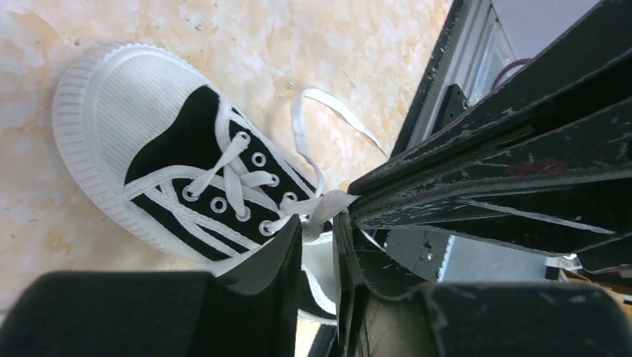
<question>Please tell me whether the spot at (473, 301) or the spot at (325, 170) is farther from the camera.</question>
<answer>the spot at (325, 170)</answer>
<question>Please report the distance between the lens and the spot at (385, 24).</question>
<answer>36.0cm</answer>
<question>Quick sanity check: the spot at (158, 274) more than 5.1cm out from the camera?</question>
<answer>no</answer>
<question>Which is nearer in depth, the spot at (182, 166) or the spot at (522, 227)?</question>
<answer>the spot at (522, 227)</answer>
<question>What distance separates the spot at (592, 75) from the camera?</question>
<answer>7.4cm</answer>
